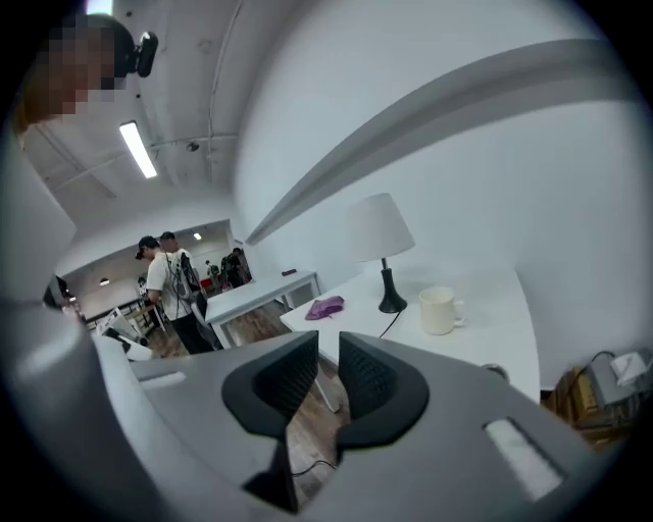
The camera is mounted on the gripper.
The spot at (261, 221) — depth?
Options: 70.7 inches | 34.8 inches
70.7 inches
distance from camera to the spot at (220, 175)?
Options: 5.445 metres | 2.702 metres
2.702 metres
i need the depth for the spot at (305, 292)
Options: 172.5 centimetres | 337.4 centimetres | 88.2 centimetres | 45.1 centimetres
172.5 centimetres
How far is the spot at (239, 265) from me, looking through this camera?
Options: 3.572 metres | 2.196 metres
3.572 metres
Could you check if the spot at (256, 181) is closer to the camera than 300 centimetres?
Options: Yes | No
Yes
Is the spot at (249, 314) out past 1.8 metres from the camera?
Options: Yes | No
Yes
